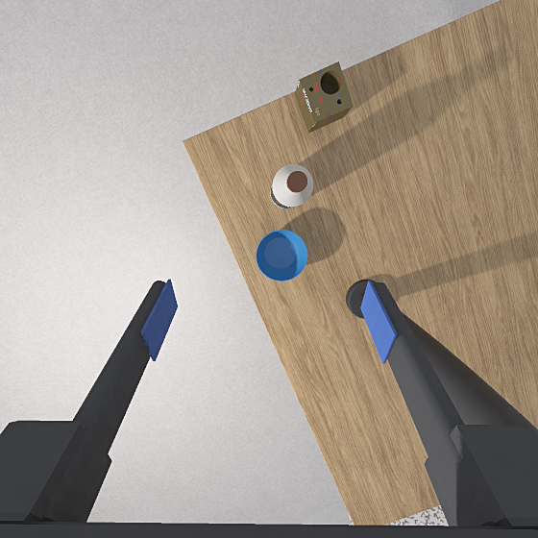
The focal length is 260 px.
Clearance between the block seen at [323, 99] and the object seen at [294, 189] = 9.0 cm
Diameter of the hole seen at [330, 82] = 3.8 cm
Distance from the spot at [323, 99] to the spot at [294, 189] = 21.4 cm
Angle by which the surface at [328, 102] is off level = 0 degrees
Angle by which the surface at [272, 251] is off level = 0 degrees
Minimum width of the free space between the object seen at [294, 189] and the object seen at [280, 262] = 4.3 cm
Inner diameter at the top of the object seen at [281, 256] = 10.4 cm
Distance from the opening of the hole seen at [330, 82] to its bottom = 4.5 cm
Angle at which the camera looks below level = 78 degrees
